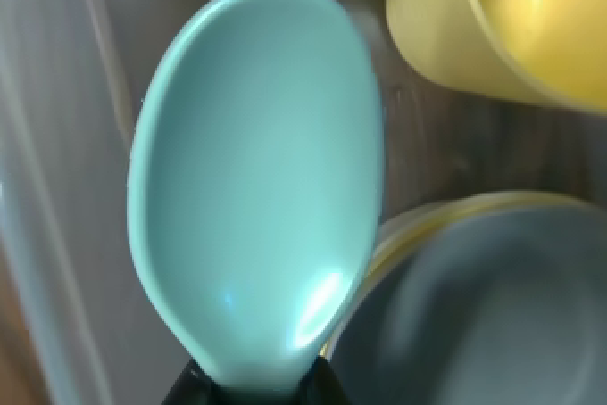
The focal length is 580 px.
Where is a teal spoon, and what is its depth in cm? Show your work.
Location: (257, 238)
Edge pixels: (129, 168), (380, 199)
Size in the image = √((380 − 129)² + (199 − 168)²) = 253 px
Real size ≈ 3.3 cm
Depth = focal length × real size / size in the image = 580 × 3.3 / 253 = 7.6 cm
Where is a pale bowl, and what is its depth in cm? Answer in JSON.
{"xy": [543, 355], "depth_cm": 19.5}
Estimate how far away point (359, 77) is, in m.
0.077
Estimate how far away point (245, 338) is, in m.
0.078
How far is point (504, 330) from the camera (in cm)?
19.5
